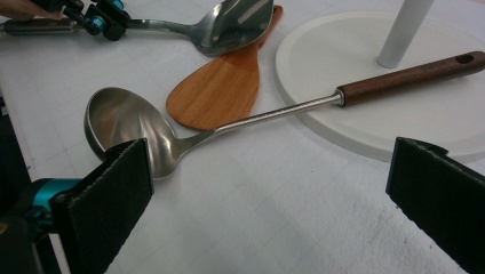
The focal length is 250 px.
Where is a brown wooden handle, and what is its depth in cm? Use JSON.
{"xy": [448, 69], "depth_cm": 19.3}
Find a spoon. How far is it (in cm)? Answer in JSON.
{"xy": [124, 119], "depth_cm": 16.8}
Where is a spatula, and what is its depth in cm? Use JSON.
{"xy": [211, 99], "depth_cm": 21.5}
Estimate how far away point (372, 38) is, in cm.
25.5
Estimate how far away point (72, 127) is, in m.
0.21
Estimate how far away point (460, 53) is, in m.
0.23
